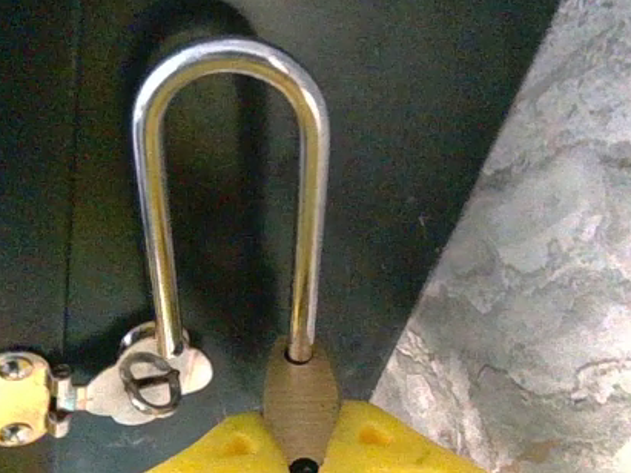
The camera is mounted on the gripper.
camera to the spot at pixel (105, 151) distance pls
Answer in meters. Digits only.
0.073
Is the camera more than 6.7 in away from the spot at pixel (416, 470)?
Nope.
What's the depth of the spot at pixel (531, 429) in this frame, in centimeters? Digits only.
10.3
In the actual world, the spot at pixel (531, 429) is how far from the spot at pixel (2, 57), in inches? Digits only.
3.8
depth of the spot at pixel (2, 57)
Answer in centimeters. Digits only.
6.2
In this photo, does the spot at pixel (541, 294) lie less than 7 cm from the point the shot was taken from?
Nope.
